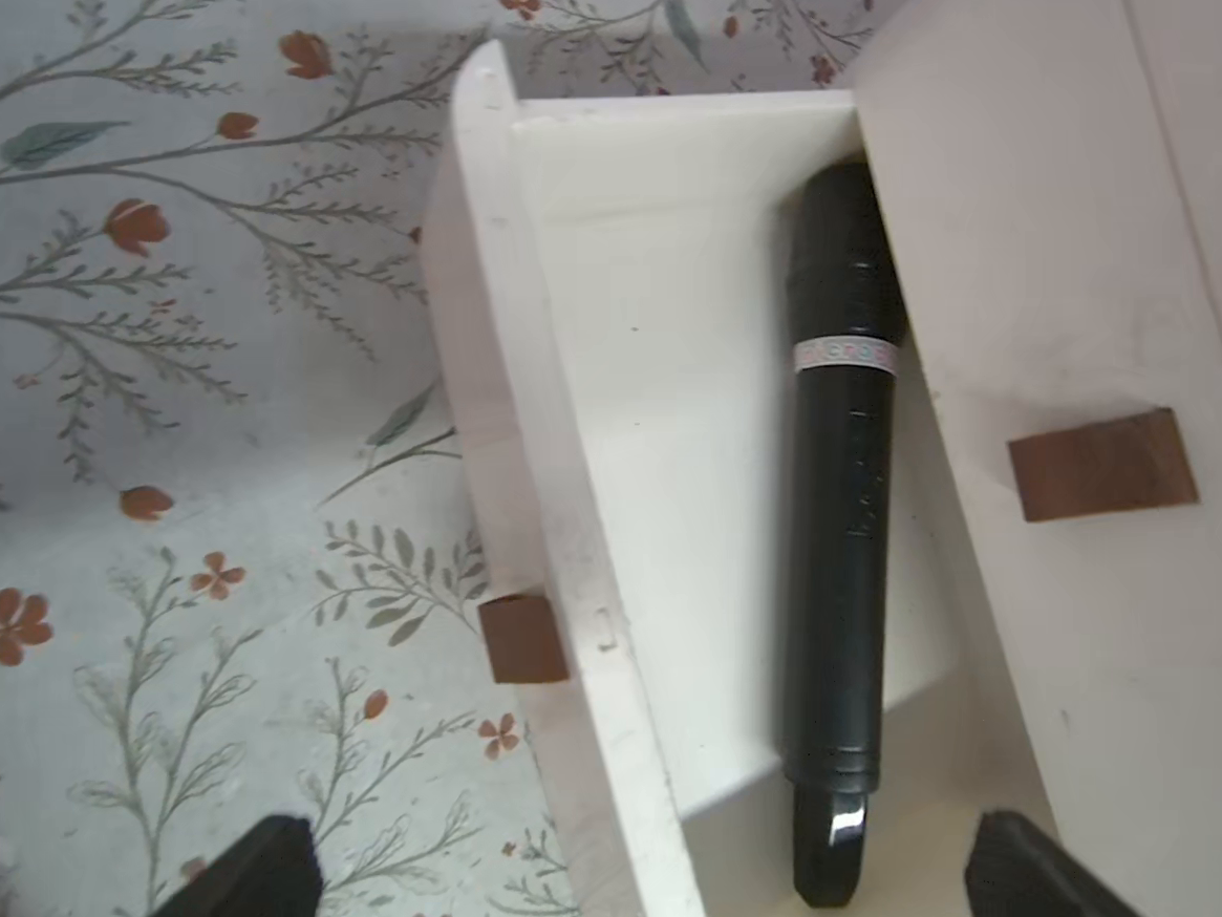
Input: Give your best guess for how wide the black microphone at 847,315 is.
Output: 3.1 cm
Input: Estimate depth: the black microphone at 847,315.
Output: 23.7 cm
